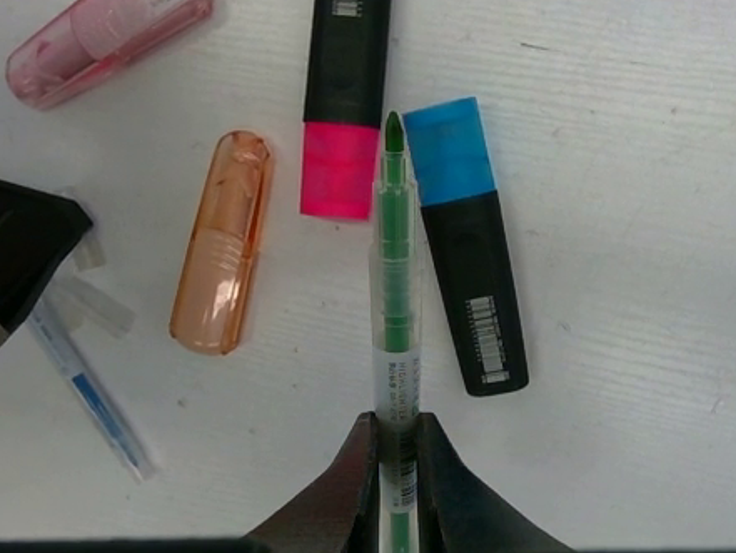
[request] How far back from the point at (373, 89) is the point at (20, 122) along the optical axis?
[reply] 41 millimetres
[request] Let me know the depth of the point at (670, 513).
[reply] 244 millimetres
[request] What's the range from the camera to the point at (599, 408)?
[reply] 243 millimetres
